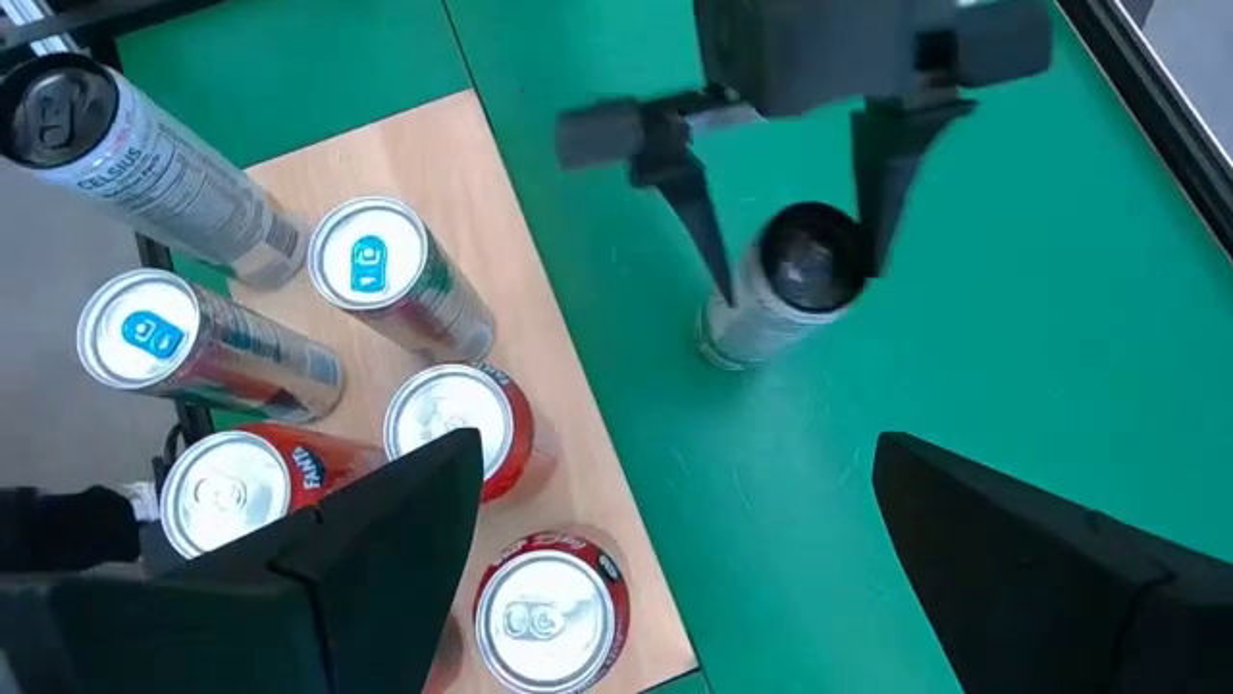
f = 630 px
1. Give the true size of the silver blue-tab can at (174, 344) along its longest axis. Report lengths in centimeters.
13.4cm.
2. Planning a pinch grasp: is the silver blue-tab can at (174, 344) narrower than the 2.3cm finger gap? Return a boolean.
False
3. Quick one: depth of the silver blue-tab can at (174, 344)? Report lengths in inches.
10.3in.
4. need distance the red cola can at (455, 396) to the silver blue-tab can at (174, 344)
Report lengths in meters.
0.120m.
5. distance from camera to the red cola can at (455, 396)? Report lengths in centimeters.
26.4cm.
